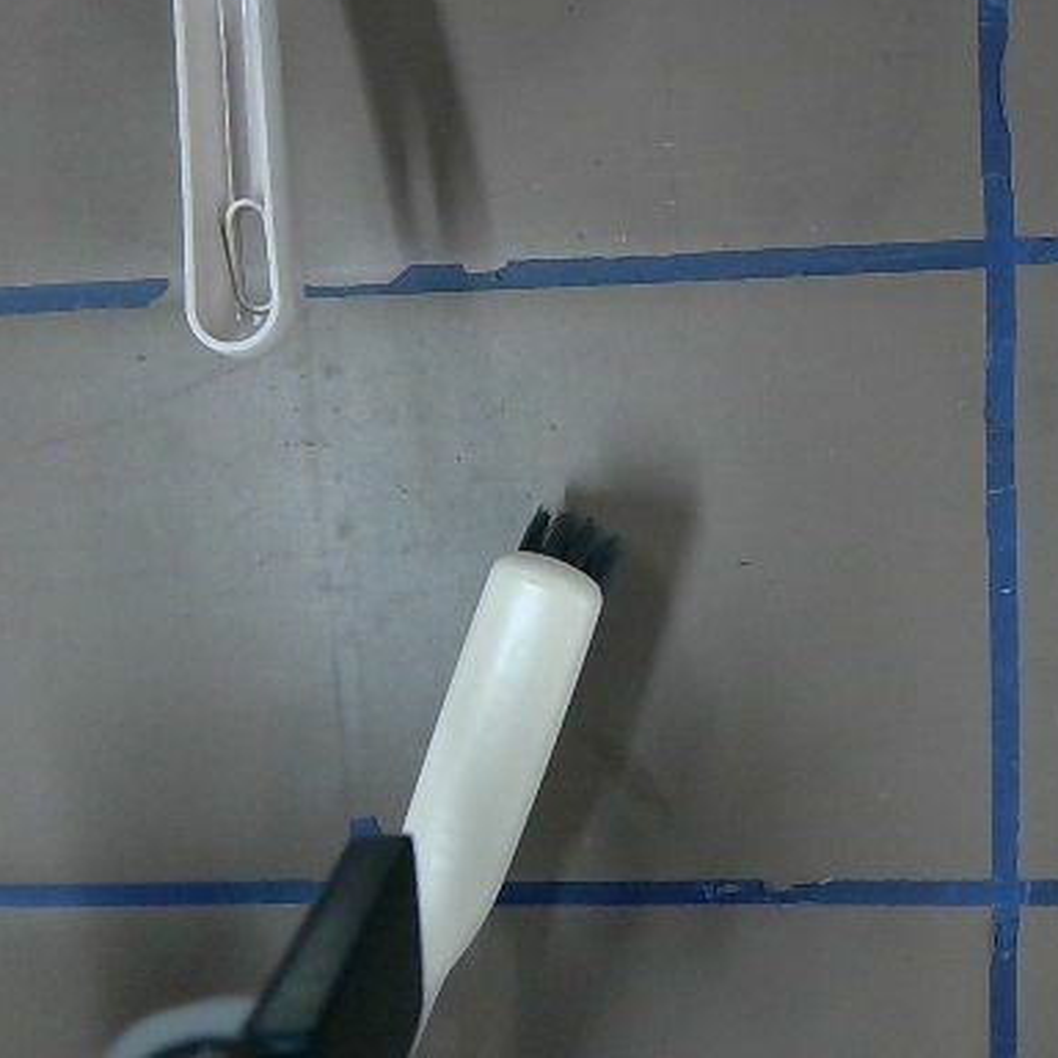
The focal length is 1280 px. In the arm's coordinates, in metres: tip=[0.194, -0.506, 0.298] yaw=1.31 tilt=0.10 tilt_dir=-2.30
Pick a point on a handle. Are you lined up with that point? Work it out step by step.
Handle: at (241, 287)
Where the gripper would land: (813, 498)
Error right in the picture ≈ -0.173 m
Error up in the picture ≈ 0.079 m
Picture right, in the arm's axes = (cos(yaw), sin(yaw)) = (cos(1.31), sin(1.31)) = (0.258, 0.966)
Picture up, in the arm's axes = (-sin(yaw), cos(yaw)) = (-0.966, 0.258)
Move = error right × picture right + error up × picture up = -0.173 × (0.258, 0.966) + 0.079 × (-0.966, 0.258) = (-0.121, -0.147) m
Goal = tip + move = (0.194, -0.506) + (-0.121, -0.147) = (0.073, -0.653) m
Distance to move = √((-0.121)² + (-0.147)²) = 0.190 m
Lined up (within 0.02 m)? 0.190 ≥ 0.02, so no
